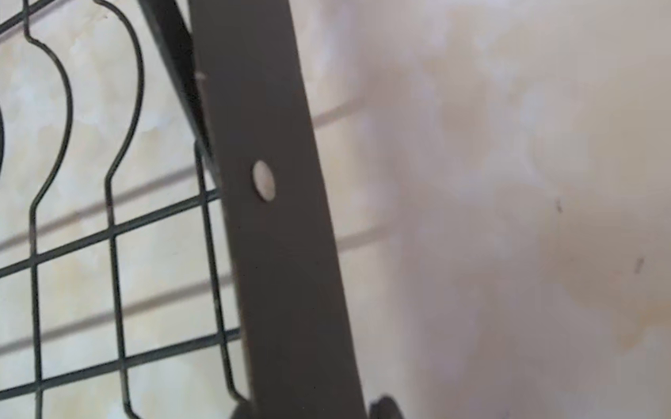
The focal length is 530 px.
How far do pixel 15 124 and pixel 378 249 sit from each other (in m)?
0.163

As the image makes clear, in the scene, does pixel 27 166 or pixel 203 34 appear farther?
pixel 27 166

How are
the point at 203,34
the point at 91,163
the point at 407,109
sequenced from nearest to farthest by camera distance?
1. the point at 203,34
2. the point at 407,109
3. the point at 91,163

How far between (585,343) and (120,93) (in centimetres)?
16.9

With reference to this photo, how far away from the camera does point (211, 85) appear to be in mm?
99

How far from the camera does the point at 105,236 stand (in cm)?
19.3

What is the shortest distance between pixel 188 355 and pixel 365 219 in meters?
0.073

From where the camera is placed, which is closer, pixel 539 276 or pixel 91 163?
pixel 539 276

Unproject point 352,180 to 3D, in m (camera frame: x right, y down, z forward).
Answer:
(0.005, -0.009, 0.161)

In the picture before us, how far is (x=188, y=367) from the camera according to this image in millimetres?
178

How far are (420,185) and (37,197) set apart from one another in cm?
15.0

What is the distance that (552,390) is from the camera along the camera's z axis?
0.450 ft

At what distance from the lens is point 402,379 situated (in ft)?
0.498

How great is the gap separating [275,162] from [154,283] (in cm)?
9.4

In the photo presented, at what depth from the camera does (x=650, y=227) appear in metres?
0.131

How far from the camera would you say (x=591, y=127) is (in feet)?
0.447

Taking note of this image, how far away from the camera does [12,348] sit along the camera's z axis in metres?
0.205

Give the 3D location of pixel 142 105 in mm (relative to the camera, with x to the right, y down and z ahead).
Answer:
(-72, -37, 192)

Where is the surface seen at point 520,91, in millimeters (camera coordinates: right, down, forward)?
(50, -30, 143)

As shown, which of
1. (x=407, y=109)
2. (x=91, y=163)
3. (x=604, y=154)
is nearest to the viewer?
(x=604, y=154)

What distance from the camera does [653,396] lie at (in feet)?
0.424

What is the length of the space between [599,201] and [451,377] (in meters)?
0.056
